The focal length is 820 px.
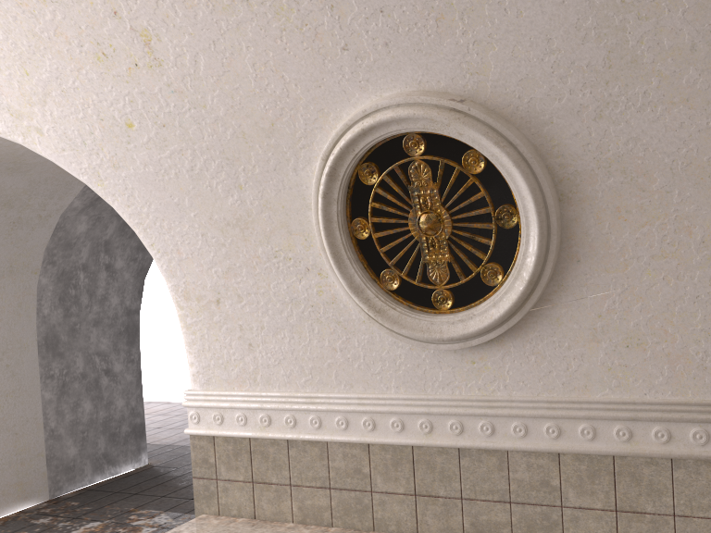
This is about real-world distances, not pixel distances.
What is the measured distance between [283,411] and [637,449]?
1873 millimetres

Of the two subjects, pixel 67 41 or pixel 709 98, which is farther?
pixel 67 41

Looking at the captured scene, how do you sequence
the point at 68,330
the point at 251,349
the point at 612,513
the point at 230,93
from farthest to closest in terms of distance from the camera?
the point at 68,330 > the point at 251,349 > the point at 230,93 > the point at 612,513

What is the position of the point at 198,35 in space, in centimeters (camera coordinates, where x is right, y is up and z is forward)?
(-72, 107, 386)

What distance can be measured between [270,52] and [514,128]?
3.81 ft

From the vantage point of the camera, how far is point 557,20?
322 cm

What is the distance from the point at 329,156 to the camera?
154 inches

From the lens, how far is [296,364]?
4.43 meters

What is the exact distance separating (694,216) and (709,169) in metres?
0.20

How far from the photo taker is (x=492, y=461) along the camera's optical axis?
3.93 m

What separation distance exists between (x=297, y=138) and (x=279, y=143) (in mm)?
112

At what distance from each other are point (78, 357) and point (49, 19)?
420 centimetres

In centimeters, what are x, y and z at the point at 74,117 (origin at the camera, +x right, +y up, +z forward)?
(-150, 79, 447)

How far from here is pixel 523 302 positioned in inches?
147

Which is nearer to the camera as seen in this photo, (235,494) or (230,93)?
(230,93)

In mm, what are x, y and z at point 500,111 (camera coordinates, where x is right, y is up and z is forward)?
(622, 664, 3525)

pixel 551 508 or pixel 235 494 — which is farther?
pixel 235 494

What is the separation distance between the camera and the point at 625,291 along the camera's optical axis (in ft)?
11.7

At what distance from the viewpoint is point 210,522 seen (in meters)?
4.60

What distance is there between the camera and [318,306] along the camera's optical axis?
4306 millimetres

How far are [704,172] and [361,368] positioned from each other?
1.91m

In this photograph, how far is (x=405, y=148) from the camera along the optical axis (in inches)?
148

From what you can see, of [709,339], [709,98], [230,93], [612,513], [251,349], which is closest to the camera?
[709,98]
